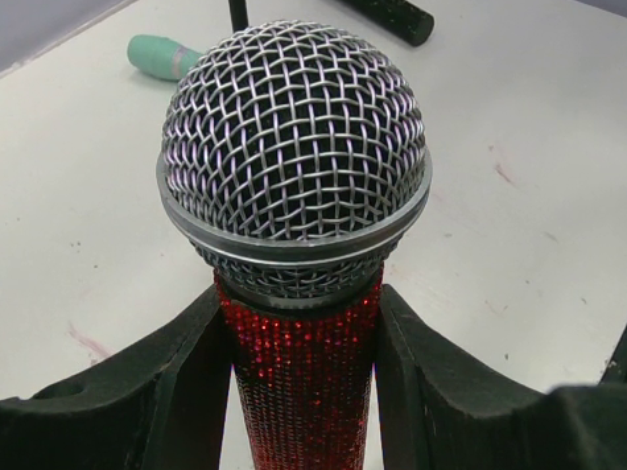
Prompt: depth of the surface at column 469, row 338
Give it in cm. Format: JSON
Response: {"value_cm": 40.9}

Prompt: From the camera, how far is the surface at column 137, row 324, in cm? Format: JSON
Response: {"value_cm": 42.8}

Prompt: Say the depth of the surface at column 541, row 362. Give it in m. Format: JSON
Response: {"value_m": 0.395}

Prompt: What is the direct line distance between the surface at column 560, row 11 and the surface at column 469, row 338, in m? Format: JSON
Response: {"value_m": 0.501}

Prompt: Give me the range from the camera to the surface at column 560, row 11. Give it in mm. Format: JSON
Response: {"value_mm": 667}

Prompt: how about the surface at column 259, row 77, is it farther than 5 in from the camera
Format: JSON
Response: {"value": false}

